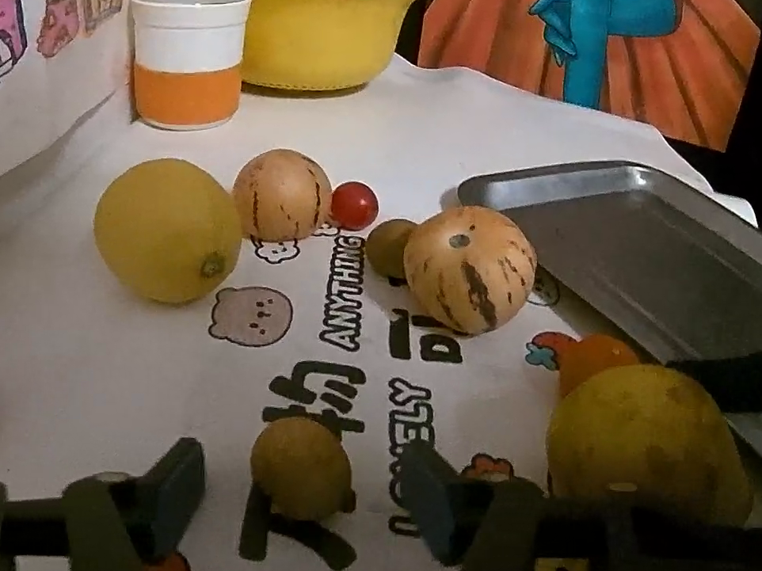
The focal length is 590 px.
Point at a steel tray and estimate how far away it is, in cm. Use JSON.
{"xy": [685, 276], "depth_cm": 28.1}
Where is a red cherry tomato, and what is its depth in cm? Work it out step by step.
Pixel: (356, 204)
Opposite edges: (354, 182), (354, 230)
Span in pixels = 230 − 182 = 48 px
True span ≈ 2.4 cm
Depth = focal length × true span / span in pixels = 590 × 2.4 / 48 = 29.5 cm
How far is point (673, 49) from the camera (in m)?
0.74
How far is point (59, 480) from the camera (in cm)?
15.9
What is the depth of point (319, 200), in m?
0.27
